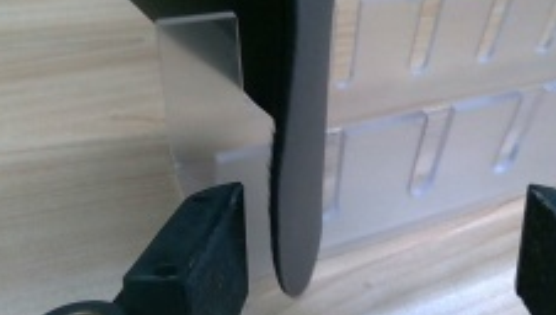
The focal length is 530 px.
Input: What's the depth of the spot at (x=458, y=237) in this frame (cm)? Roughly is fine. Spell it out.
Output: Twenty-one centimetres
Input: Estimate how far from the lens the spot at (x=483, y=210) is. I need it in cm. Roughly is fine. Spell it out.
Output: Twenty-two centimetres
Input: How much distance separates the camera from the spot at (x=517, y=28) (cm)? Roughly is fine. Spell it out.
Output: Twenty-four centimetres
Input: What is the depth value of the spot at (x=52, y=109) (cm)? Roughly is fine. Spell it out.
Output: Twenty-five centimetres
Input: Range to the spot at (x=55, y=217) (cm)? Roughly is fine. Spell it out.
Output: Twenty-one centimetres
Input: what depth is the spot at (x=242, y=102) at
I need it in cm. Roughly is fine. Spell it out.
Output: Twenty-one centimetres
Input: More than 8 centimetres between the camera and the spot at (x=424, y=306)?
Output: Yep
